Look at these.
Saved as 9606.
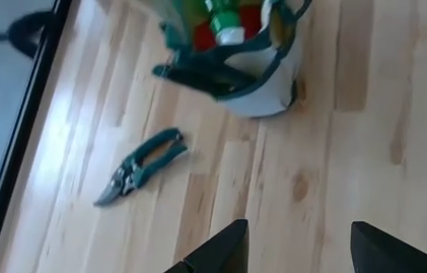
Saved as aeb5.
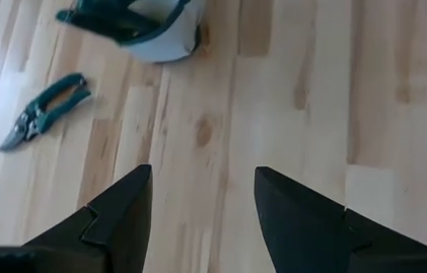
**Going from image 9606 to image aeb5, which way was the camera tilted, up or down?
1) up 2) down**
2) down

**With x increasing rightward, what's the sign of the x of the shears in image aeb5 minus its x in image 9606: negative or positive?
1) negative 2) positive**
1) negative

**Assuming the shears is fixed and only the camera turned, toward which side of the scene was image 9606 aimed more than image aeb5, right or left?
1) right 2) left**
2) left

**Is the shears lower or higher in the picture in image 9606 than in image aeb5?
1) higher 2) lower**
2) lower

